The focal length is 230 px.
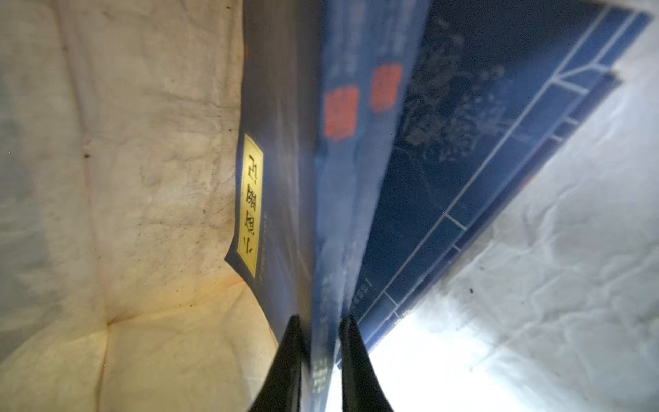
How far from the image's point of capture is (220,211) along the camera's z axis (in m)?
0.186

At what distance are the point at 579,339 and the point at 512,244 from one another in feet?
0.124

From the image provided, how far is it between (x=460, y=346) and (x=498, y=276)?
1.60 inches

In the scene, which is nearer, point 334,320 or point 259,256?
point 334,320

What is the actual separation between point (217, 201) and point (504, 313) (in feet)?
0.615

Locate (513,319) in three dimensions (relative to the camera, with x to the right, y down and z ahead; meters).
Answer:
(0.087, 0.050, 0.104)

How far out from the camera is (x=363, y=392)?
61 millimetres

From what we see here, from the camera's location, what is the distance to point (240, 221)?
0.539 ft

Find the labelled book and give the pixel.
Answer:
(278, 160)

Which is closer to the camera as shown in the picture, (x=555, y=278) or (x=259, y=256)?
(x=555, y=278)

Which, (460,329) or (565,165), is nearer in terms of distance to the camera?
(565,165)

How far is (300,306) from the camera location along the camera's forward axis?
0.090 meters

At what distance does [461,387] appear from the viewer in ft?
0.388

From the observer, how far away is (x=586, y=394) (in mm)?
88

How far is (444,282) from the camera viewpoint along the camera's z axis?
0.128 metres

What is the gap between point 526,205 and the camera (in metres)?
0.102

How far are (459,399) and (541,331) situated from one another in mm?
54

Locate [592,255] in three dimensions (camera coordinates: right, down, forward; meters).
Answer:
(0.103, 0.019, 0.087)
